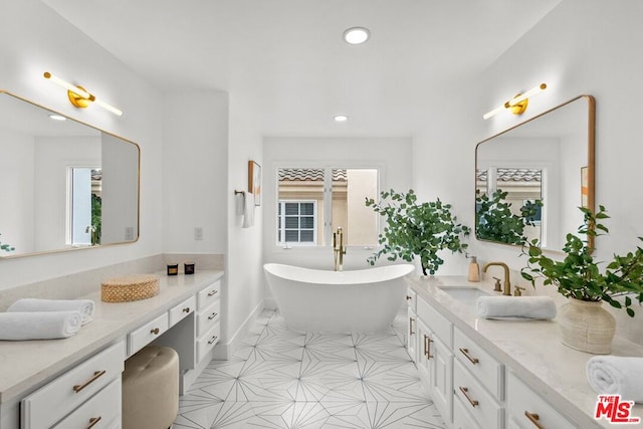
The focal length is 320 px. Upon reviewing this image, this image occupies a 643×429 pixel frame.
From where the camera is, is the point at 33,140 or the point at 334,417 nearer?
the point at 33,140

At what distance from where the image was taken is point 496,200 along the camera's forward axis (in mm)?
2188

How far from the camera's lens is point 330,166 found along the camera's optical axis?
4504 millimetres

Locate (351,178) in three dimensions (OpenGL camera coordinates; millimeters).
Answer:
(458, 559, -4922)

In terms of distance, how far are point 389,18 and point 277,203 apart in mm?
3096

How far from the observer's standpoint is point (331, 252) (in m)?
4.46

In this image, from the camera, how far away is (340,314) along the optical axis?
341cm

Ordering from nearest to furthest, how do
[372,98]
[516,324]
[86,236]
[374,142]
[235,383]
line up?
[516,324] < [86,236] < [235,383] < [372,98] < [374,142]

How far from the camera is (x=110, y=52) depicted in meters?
2.18

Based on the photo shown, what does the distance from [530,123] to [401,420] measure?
79.4 inches

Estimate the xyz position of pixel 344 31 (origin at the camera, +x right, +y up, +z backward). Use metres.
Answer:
(0.14, 1.10, -1.91)

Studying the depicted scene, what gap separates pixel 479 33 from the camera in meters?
1.91

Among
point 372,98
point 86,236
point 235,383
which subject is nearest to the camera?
point 86,236

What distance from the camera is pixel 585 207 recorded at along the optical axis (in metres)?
1.47

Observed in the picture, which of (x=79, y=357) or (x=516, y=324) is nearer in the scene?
(x=79, y=357)

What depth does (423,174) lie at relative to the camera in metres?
3.96

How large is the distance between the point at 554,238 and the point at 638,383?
0.98 metres

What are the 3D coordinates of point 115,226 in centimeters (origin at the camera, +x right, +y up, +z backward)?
(-147, -9, -227)

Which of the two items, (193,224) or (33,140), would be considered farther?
(193,224)

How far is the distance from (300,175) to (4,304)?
11.5ft

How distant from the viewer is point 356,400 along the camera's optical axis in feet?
7.57

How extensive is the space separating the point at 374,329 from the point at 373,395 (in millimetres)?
1134

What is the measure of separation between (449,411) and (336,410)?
0.78 metres
